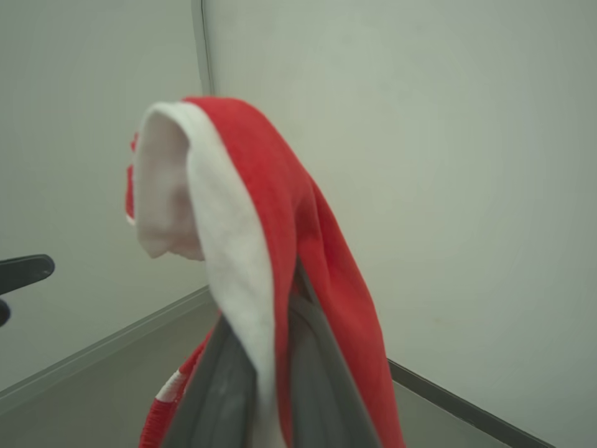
how far away is the surface at (x=240, y=358) from the camera in this shot
Use cm. A rough figure will do. Number only.
7

i need the depth for the surface at (x=398, y=317)
Use cm. A rough figure will do. Number only.
66

Find which of the surface at (x=423, y=114) and the surface at (x=86, y=334) lies farther from the camera.
surface at (x=86, y=334)

What's the range from the camera to the surface at (x=213, y=37)? Use cm. A rough figure will do. Number only.
81

Which has the lower depth value, the surface at (x=477, y=297) or the surface at (x=79, y=204)?
surface at (x=477, y=297)

